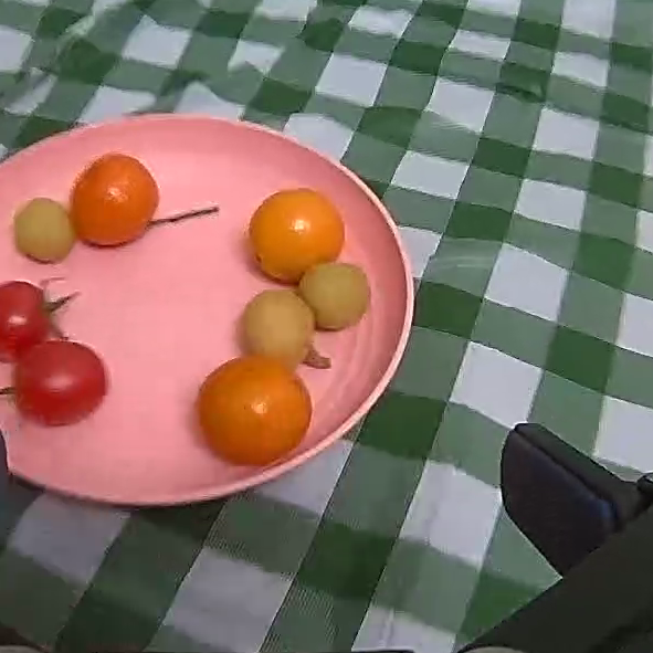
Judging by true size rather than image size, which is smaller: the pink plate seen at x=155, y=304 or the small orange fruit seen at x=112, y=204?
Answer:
The small orange fruit.
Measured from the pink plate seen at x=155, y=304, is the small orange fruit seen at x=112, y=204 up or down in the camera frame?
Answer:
Up.
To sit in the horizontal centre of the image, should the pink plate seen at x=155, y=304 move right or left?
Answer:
Right.
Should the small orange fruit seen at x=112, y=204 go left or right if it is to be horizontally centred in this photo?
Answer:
Right.
